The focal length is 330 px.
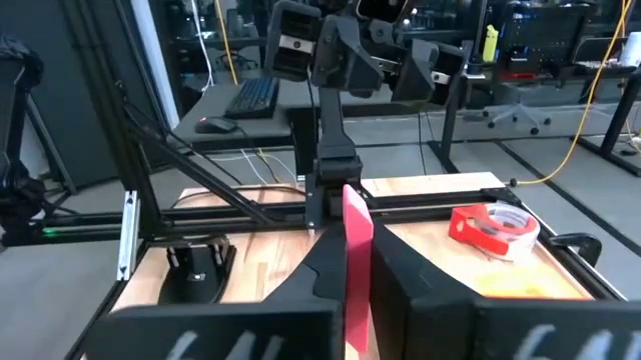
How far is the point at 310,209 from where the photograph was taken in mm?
636

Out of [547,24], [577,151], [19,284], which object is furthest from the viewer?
[577,151]

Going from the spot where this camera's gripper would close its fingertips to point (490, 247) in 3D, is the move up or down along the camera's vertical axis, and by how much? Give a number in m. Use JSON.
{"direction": "down", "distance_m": 0.097}

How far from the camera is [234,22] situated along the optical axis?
328.7 cm

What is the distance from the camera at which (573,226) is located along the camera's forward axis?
1.903 meters

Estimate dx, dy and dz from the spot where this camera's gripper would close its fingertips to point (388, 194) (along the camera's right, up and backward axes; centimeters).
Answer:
(12.7, -1.4, -61.9)

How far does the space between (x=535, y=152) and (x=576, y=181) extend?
0.503m

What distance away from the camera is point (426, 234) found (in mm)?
617

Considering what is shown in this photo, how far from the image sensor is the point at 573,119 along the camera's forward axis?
3.384m

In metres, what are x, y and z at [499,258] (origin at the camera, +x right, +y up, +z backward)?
(0.290, -0.132, -0.542)

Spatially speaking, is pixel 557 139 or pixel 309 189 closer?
pixel 309 189

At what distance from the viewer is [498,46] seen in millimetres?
2149

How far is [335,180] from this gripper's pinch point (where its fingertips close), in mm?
475

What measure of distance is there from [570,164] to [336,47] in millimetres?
3034

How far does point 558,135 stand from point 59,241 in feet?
12.316

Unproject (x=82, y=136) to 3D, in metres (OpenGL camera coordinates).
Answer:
(-1.863, 0.331, -2.447)

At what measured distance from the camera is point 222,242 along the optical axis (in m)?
0.540

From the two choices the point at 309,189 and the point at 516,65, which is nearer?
the point at 309,189

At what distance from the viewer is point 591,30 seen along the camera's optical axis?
208.2 cm

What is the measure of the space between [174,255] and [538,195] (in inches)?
94.03

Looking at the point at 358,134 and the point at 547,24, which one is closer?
the point at 547,24

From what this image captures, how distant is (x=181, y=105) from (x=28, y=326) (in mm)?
2459

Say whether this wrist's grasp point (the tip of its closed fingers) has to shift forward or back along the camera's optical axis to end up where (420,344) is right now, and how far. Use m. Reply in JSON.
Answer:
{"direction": "back", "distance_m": 0.055}

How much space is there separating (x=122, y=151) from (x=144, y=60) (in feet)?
9.511

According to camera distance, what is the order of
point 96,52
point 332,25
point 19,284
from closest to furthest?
point 332,25 < point 96,52 < point 19,284

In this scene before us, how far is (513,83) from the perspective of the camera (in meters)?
2.087

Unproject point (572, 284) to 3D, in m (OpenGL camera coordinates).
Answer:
(0.375, -0.160, -0.490)
